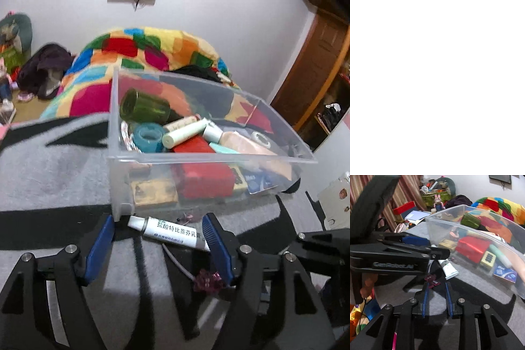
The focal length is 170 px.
Give me the range from the camera to the teal tape roll at [148, 136].
A) 184 mm
B) 359 mm
A
which one is more distant the patchwork quilt at [148, 59] or the surface at [264, 234]
A) the surface at [264, 234]
B) the patchwork quilt at [148, 59]
B
Range to the small magenta hair clip at [206, 280]?
A) 109 mm
B) 25 mm
C) 52 mm
D) 12 mm
A
Which is nearest the camera out of the red box at [202, 178] and the surface at [221, 186]?
A) the red box at [202, 178]
B) the surface at [221, 186]
A
Which lies at the greater depth: the white ointment tube at [172, 232] or the green bottle at [145, 108]?
A) the white ointment tube
B) the green bottle
B
